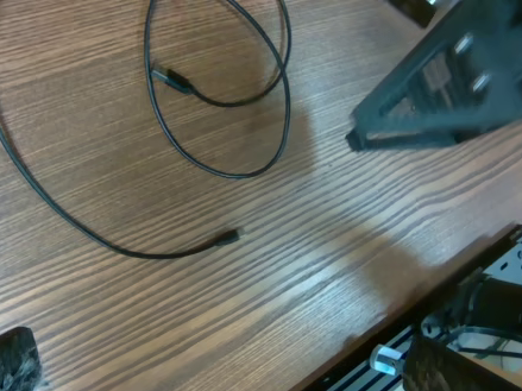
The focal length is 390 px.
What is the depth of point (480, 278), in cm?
44.8
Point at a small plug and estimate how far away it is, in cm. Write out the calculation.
Position in the image: (167, 76)
Opposite edges: (152, 69), (192, 89)
Span in pixels = sqrt((192 - 152)**2 + (89 - 69)**2) = 45 px
Real span ~ 3.4 cm
Depth = focal length * real span / span in pixels = 390 * 3.4 / 45 = 29.5 cm
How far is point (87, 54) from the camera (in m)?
0.279
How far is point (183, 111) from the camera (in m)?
0.313
